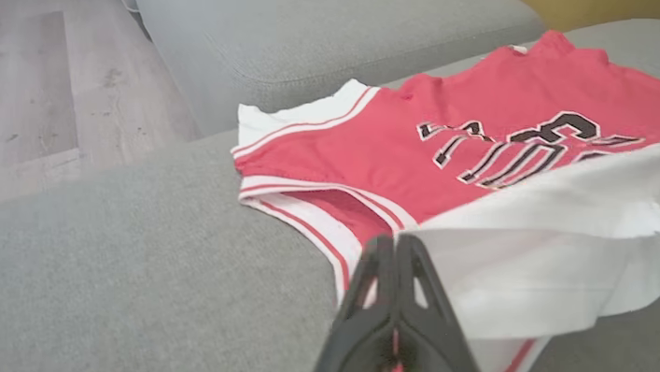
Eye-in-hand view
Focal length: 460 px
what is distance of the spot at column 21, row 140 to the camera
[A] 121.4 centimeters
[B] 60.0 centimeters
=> [A]
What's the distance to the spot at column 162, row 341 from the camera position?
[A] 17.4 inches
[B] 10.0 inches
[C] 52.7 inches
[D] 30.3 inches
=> [B]
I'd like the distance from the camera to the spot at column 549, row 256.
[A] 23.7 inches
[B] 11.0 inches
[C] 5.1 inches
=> [C]
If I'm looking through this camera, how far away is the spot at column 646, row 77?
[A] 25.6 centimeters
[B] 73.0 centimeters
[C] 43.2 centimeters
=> [C]
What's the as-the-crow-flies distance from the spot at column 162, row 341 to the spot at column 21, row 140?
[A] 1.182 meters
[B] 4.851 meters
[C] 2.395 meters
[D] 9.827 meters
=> [A]
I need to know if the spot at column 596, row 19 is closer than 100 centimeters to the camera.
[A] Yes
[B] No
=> [A]
